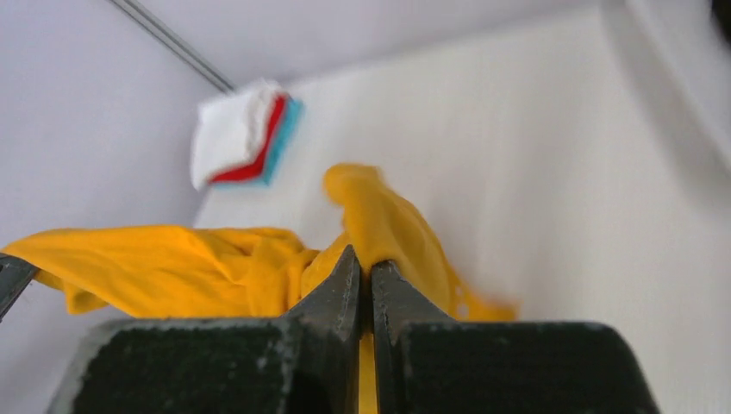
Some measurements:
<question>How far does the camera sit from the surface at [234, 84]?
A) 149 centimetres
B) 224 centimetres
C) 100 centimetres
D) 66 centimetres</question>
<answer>C</answer>
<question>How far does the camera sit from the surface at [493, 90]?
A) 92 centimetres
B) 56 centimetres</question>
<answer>B</answer>
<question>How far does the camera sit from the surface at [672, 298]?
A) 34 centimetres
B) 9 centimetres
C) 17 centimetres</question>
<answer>A</answer>
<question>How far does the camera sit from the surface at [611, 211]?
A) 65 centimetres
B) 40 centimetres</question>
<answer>B</answer>
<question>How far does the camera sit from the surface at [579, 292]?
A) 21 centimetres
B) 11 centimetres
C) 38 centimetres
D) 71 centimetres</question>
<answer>C</answer>
